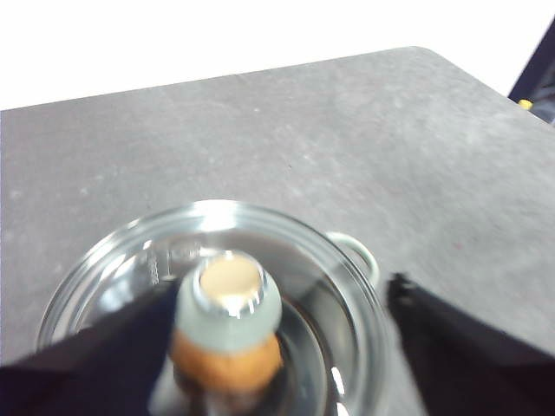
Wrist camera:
The lid at (332, 337) is on the left or the right of the end effector?
Answer:
right
How far in front of the end effector tip, along its axis, is the lid at (332, 337) (inches)? Leave out the unit.
Answer:
7.2
Robot, how far up or down in your own frame do you need to shift to line up with the lid at (332, 337) (inches)? Leave out the unit. Use signs: + is down.
Answer:
+6.5
